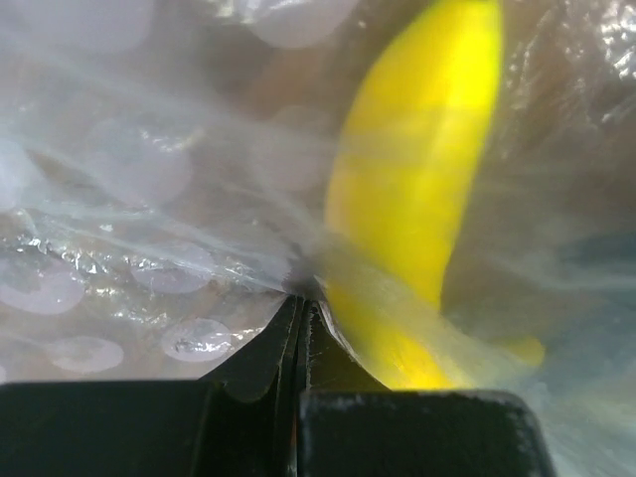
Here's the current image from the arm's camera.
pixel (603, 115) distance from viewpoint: 0.11 metres
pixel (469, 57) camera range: 0.09 metres
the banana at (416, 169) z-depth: 0.11 metres
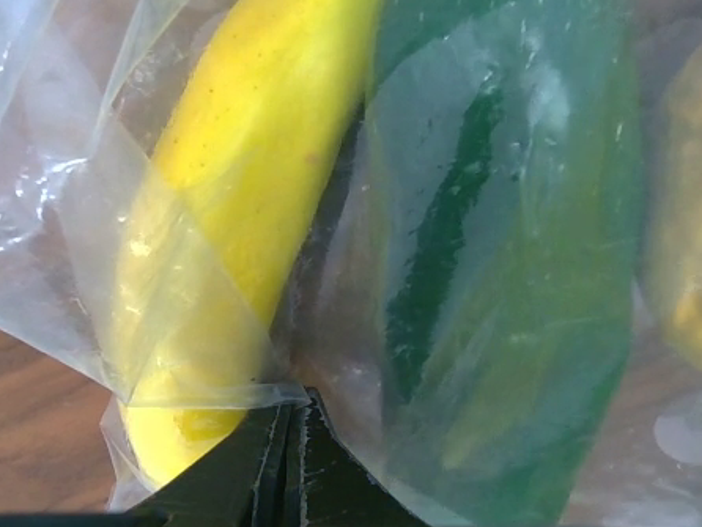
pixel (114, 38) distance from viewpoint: 0.13 metres
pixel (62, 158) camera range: 0.15 metres
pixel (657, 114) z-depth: 0.10 metres
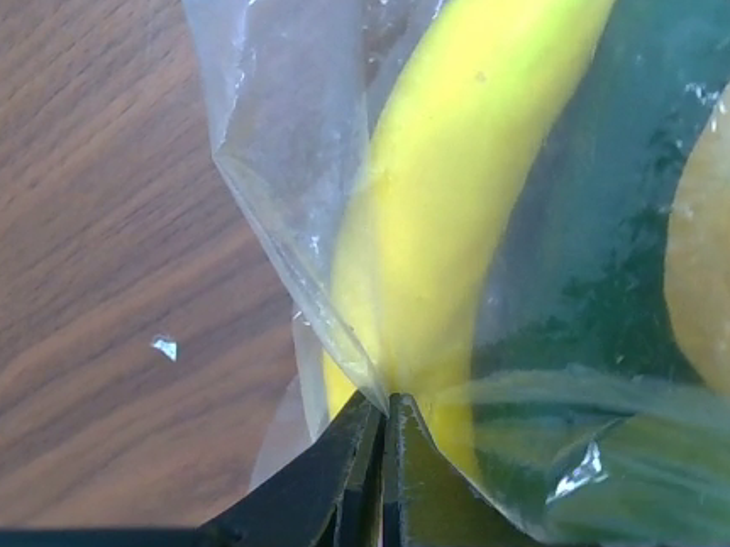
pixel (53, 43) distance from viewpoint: 0.17 metres
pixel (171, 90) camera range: 0.17 metres
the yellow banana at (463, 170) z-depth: 0.15 metres
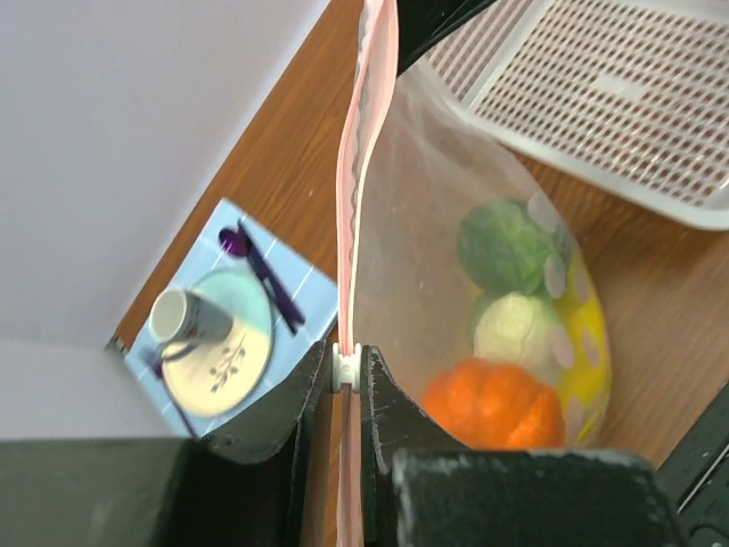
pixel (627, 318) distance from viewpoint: 0.40 metres
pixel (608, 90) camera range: 0.45 metres
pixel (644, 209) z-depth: 0.41 metres
